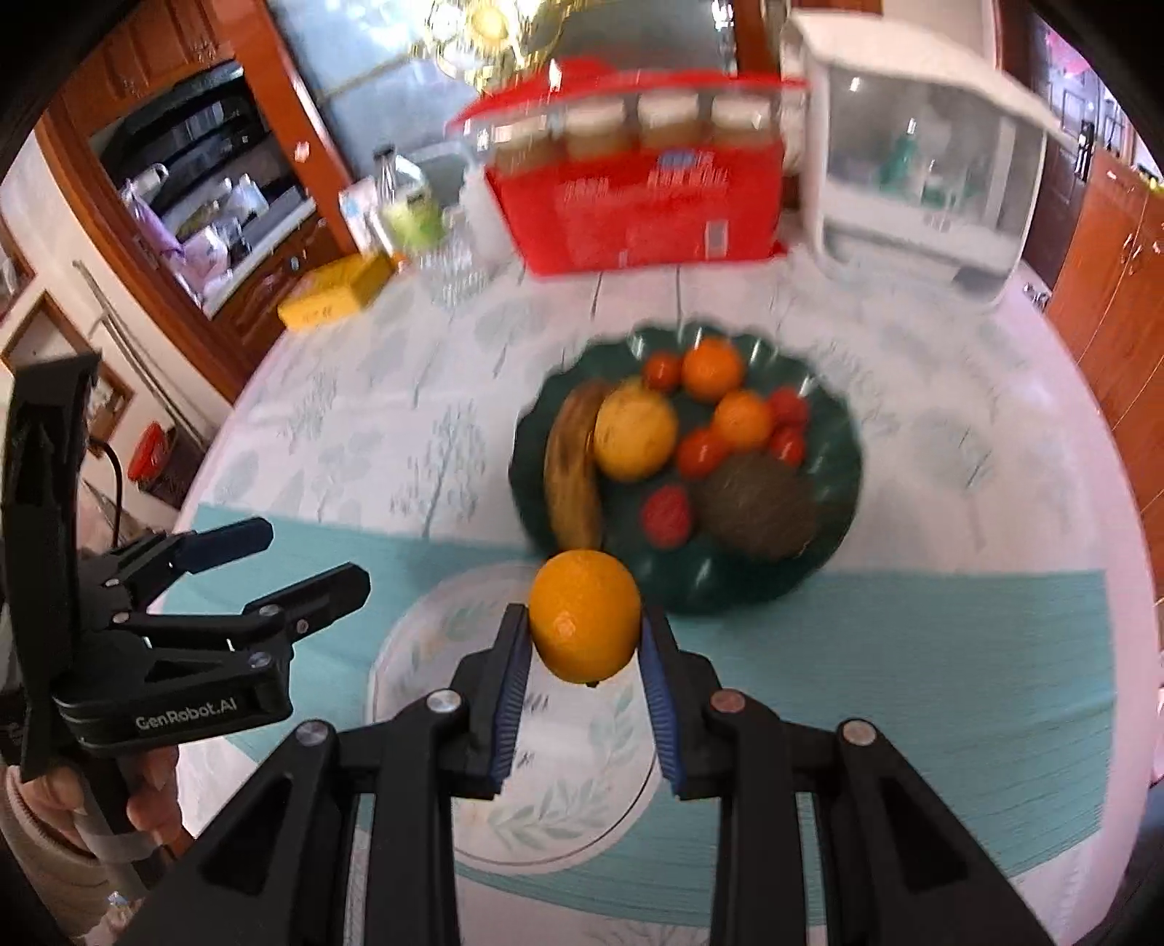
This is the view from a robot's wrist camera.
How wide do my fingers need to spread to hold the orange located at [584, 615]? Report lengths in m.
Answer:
0.03 m or so.
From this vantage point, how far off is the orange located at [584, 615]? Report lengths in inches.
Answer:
The depth is 4 in.
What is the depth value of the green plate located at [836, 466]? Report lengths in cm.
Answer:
25 cm.
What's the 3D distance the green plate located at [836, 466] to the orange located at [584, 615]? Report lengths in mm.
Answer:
About 224 mm, straight-line.
